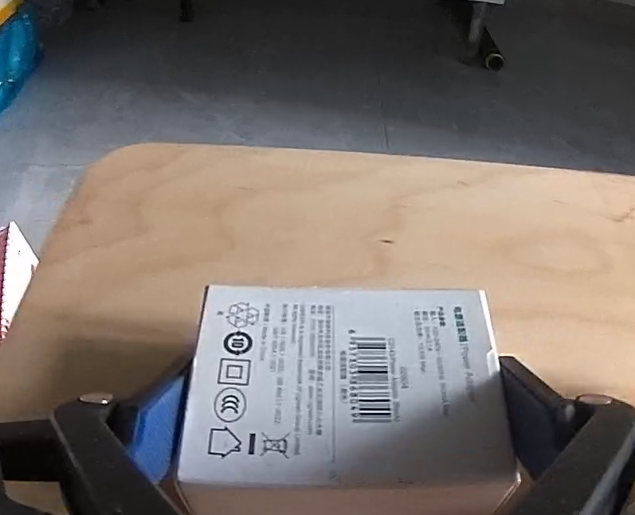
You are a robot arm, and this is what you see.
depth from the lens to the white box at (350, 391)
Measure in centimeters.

13.0 centimeters or so.

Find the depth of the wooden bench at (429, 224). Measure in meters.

Estimated at 0.238 meters.

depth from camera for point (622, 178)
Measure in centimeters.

Close to 26.6 centimeters.

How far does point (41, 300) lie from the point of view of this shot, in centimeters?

Around 20.5 centimeters.

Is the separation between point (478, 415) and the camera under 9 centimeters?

No

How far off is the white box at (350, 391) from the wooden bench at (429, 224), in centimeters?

12.2 centimeters

